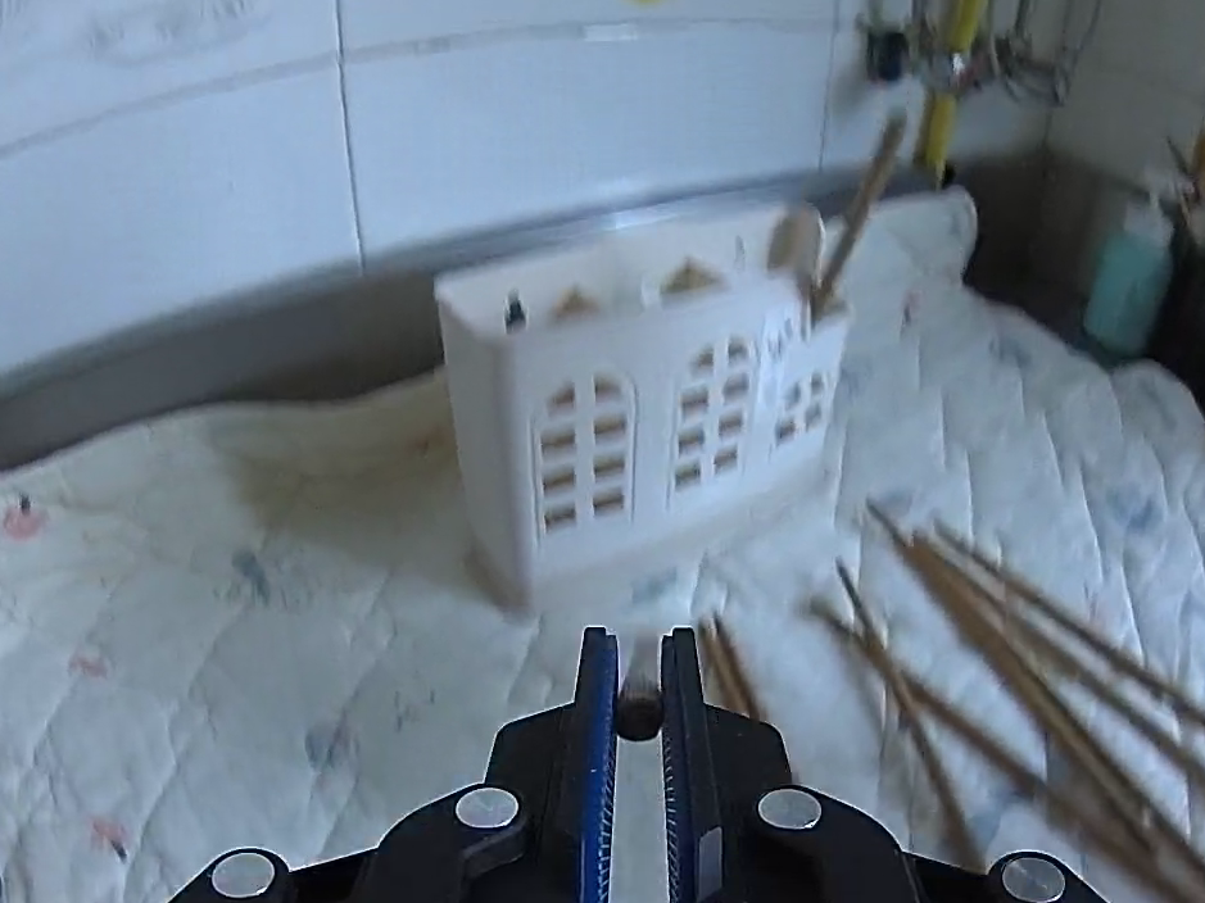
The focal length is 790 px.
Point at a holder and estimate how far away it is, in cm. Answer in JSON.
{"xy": [638, 432], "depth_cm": 31.9}
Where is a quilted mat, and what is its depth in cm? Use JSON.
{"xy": [227, 638], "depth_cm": 32.3}
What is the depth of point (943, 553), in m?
0.387
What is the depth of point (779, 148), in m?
0.510
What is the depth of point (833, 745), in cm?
29.7
